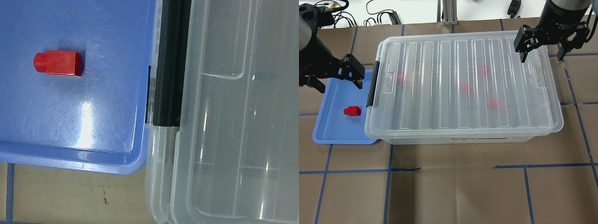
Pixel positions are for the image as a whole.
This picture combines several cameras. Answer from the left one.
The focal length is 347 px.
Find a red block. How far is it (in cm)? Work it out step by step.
Pixel: (58, 62)
Endpoints: (34, 63), (82, 63)
Apparent span = 82 - 34 = 48 px
True span ≈ 6.3 cm
Depth = focal length × true span / apparent span = 347 × 6.3 / 48 = 45.5 cm
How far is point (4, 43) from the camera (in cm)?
48.4
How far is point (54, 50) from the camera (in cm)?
48.5
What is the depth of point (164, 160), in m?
0.320
